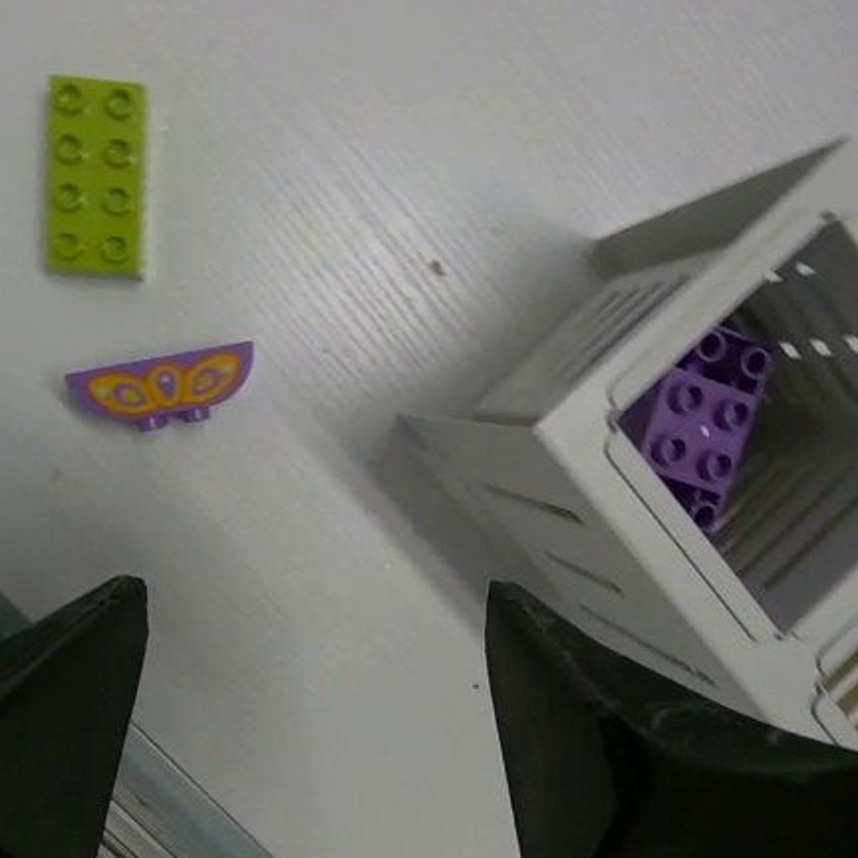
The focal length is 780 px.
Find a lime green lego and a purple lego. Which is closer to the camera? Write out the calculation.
Lime green lego: at (98, 116), depth: about 25.9 cm
Purple lego: at (690, 424), depth: about 22.8 cm
Compare the depths: 22.8 < 25.9
Closer to the camera: purple lego
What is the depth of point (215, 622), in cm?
31.1
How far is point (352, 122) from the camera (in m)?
0.287
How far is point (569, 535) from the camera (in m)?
0.235
